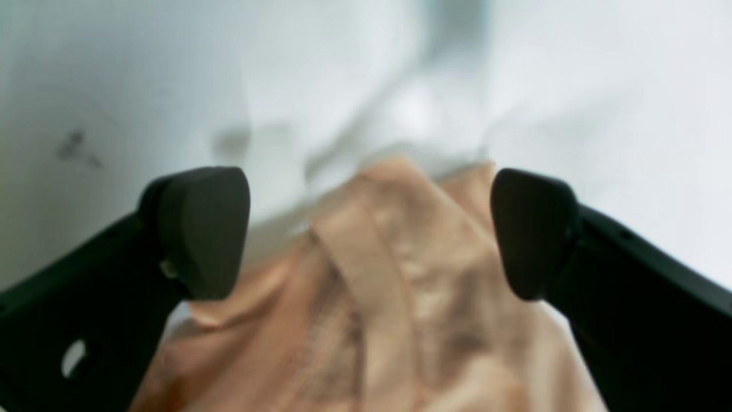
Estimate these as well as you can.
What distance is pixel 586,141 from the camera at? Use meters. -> 0.173
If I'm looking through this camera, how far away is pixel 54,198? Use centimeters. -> 13.7
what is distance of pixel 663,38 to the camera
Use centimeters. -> 17.4
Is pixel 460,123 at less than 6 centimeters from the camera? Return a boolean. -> false
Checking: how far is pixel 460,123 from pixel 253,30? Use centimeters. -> 10.9
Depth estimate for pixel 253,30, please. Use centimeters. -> 14.3
